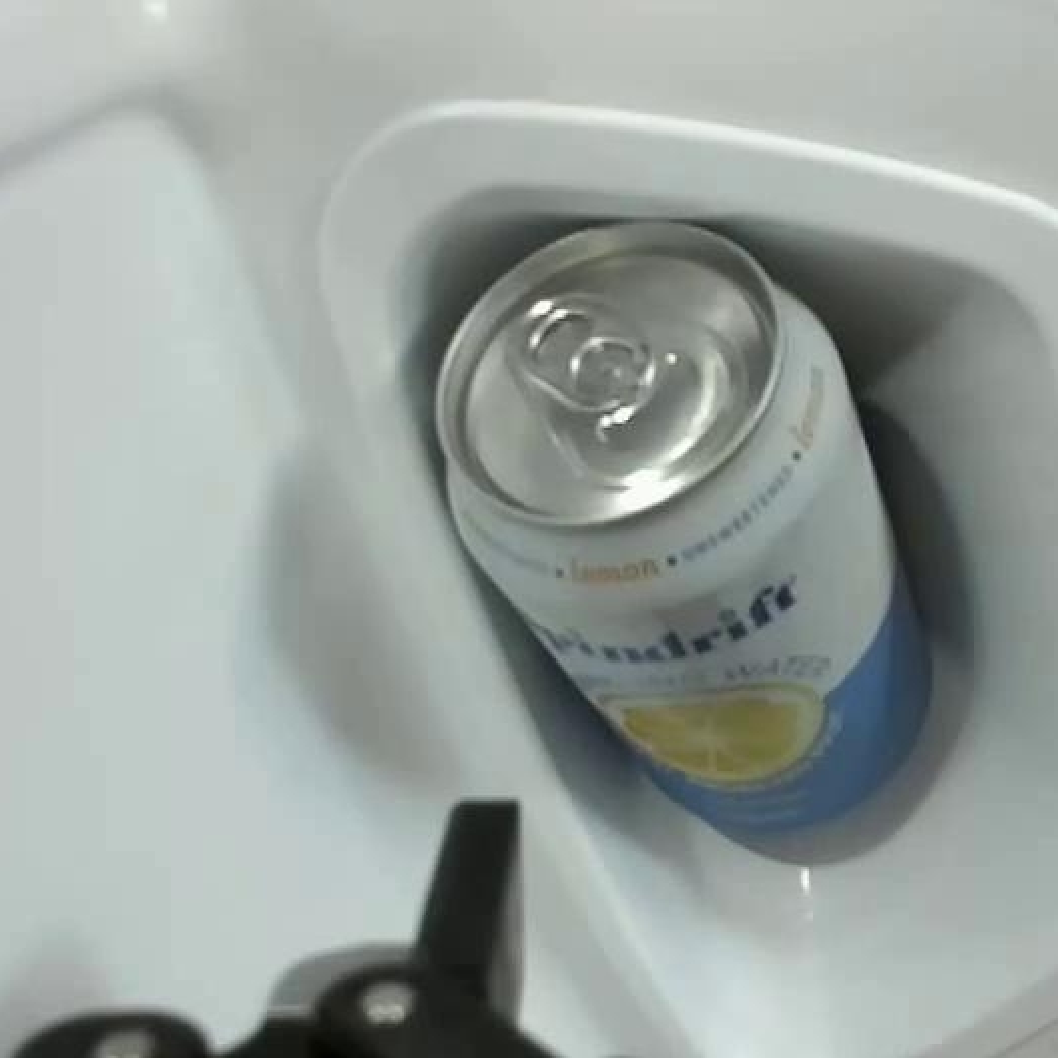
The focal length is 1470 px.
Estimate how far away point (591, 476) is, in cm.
23.1
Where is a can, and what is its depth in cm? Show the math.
Pixel: (719, 591)
Endpoints: (494, 589), (875, 475)
Size in the image = sqrt((875 - 494)**2 + (589 - 475)**2) = 398 px
Real size ~ 6.7 cm
Distance = focal length * real size / size in the image = 1470 * 6.7 / 398 = 24.7 cm
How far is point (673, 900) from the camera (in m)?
0.316
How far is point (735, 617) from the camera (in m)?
0.247
